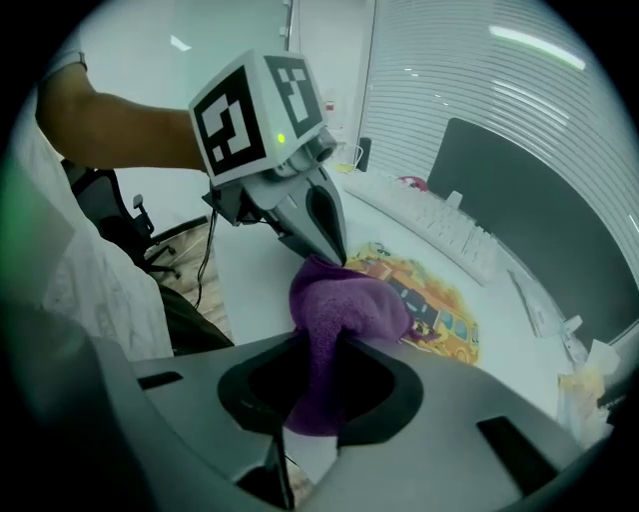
As the crow flies, the surface at [357, 136] to the surface at [387, 350] is 80.3 centimeters.
From the camera's viewpoint, the closer of the surface at [443, 296] and the surface at [354, 167] is the surface at [443, 296].
Looking at the surface at [280, 185] and the surface at [411, 140], what sits nearer the lens is the surface at [280, 185].
